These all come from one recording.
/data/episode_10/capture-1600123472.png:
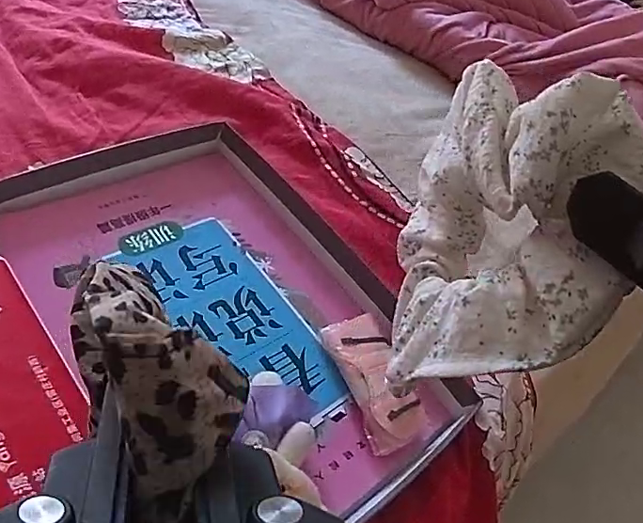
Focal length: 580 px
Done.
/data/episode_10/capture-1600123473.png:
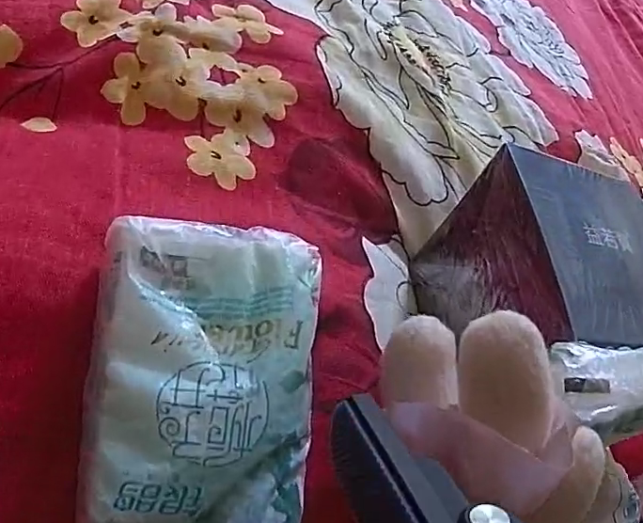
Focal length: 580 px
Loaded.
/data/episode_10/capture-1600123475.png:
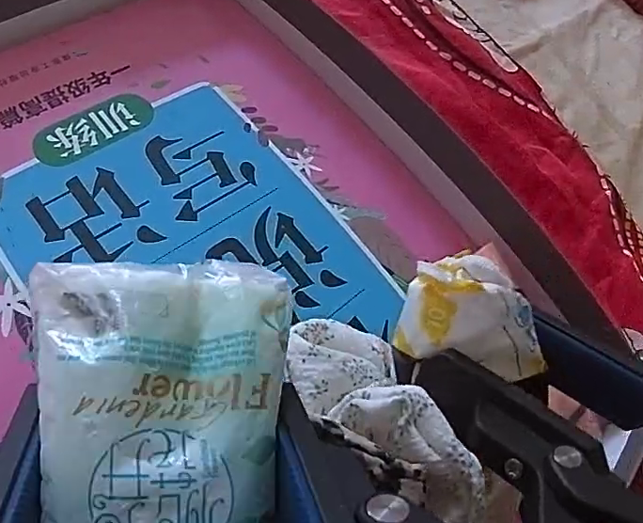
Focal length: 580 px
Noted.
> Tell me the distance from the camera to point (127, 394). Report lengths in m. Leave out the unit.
0.091
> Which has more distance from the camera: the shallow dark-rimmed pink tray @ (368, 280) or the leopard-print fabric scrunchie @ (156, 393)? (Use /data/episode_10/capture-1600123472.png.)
shallow dark-rimmed pink tray
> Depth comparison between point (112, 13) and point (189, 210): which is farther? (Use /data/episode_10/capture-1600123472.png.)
point (112, 13)
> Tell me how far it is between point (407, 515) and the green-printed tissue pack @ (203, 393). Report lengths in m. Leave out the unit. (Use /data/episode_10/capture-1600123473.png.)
0.054
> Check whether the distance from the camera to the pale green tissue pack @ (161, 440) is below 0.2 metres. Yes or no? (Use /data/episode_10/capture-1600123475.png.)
Yes.
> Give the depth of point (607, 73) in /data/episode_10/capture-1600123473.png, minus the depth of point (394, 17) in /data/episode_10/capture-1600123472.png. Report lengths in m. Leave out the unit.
-0.340
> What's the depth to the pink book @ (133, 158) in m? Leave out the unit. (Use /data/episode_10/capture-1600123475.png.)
0.204
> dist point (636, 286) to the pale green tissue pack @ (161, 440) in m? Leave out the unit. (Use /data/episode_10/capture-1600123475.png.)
0.262
